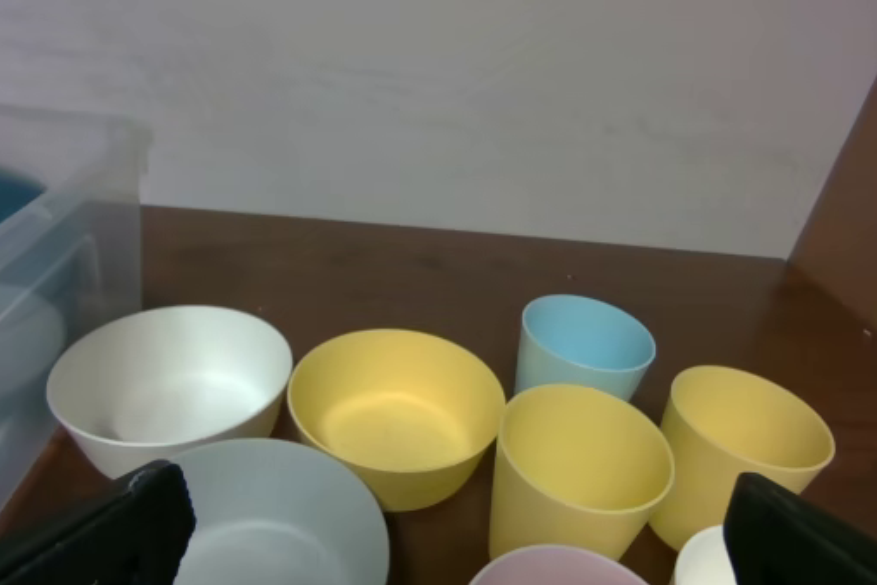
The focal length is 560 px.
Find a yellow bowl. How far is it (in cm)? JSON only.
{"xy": [395, 397], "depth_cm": 36.6}
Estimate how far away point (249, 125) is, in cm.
53.9
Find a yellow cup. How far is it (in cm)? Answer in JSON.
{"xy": [583, 473], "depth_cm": 28.3}
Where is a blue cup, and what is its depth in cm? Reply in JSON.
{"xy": [587, 345], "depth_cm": 35.2}
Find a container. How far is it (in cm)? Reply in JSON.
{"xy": [11, 295], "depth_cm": 23.7}
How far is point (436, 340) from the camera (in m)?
0.353
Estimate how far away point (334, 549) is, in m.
0.259
